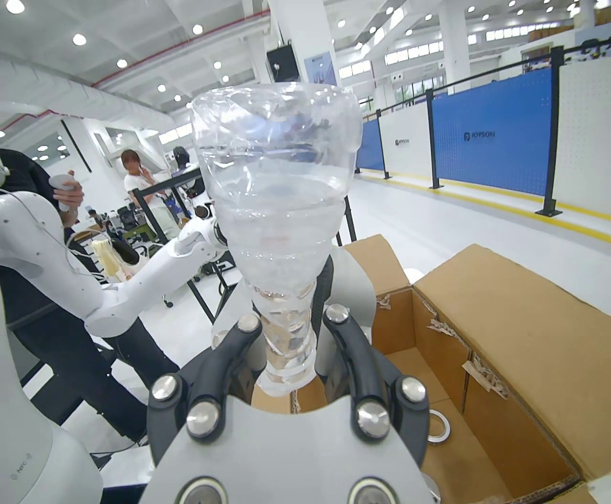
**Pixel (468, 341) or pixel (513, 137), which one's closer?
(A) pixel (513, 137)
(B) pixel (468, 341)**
(B)

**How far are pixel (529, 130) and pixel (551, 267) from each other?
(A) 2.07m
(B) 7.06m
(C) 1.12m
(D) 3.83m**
(C)

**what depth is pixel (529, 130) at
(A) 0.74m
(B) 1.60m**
(B)

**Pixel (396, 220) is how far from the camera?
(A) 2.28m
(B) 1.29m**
(A)

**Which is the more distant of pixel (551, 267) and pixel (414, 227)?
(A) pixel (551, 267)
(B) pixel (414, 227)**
(B)

